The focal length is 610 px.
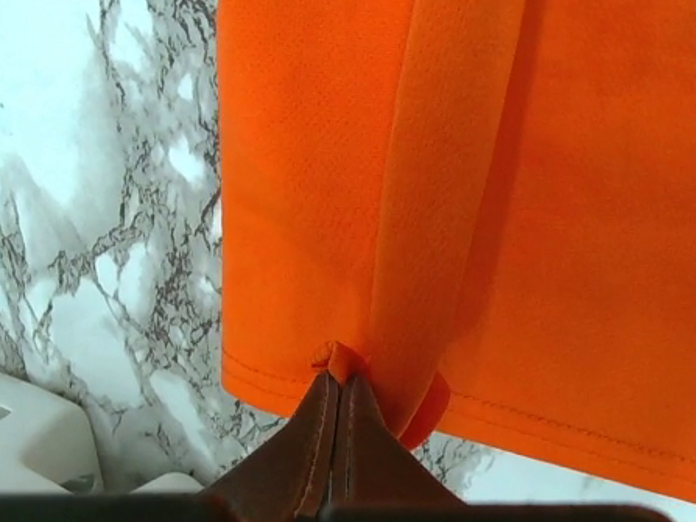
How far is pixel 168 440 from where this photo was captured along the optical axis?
0.258m

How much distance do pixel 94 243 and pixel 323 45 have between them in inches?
4.80

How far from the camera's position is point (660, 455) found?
0.169m

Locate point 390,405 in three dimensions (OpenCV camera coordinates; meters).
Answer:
(0.011, 0.036, 0.150)

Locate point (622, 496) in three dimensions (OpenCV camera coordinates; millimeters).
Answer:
(90, 77, 190)

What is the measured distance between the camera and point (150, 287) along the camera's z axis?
8.96 inches

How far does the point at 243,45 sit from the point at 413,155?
58 mm

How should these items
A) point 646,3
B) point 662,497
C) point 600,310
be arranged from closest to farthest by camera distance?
point 646,3 < point 600,310 < point 662,497

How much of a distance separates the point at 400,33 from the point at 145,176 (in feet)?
0.335

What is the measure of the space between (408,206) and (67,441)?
7.46 inches

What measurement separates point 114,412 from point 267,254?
0.424 ft

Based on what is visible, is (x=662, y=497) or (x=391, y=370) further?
(x=662, y=497)

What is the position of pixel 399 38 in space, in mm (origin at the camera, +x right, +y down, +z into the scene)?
(13, -54, 153)

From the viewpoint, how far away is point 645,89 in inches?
5.59

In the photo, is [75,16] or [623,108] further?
[75,16]

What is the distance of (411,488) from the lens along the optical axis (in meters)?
0.078

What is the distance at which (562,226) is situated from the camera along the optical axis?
15.7 centimetres

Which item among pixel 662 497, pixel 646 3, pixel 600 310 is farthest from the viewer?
pixel 662 497

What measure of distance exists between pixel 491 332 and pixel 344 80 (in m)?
0.079

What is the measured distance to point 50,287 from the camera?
0.246 m

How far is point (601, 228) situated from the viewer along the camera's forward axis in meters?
0.154

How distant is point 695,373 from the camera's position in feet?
0.523
